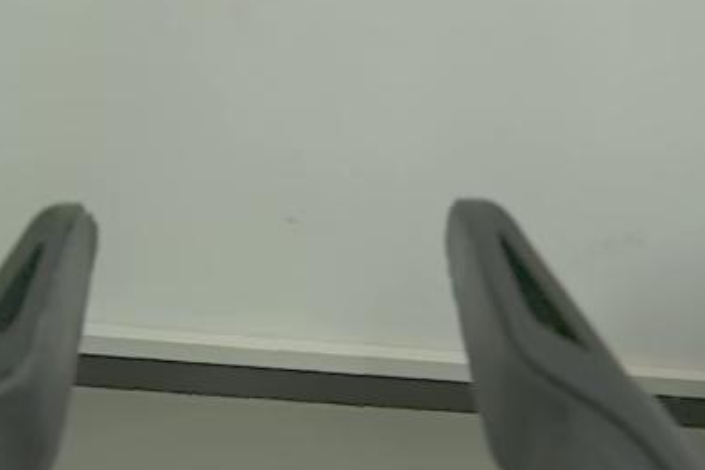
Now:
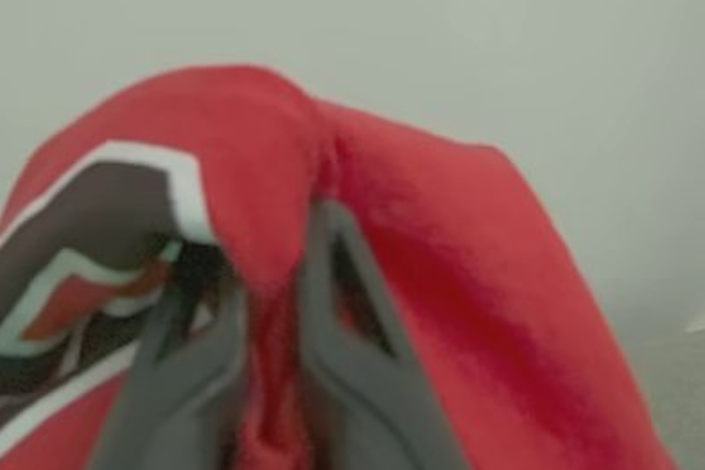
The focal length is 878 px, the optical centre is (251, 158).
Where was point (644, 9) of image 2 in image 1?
out of view
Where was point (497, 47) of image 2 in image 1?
out of view
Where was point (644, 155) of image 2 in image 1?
out of view
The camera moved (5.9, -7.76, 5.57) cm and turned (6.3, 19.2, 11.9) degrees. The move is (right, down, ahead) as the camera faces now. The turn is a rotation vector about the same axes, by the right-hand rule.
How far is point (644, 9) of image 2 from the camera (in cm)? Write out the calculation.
Same point in image 1: out of view, so can't triangulate
Depth ≈ 83.1 cm
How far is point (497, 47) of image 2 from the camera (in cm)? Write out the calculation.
Same point in image 1: out of view, so can't triangulate
Depth ≈ 76.4 cm
